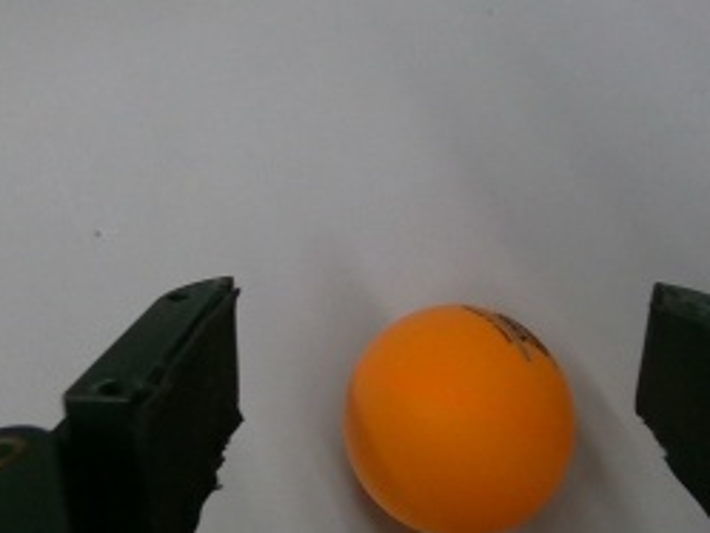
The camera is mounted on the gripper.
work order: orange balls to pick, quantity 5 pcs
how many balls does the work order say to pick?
the work order says to pick 5 pcs.
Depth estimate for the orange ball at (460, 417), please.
9.3 centimetres
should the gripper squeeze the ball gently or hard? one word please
gently
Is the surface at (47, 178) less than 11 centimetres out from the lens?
No
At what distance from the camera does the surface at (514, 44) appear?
16.2 centimetres
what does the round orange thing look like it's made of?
it looks like it's made of thin, smooth plastic.
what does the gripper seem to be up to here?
getting ready to grab the ball
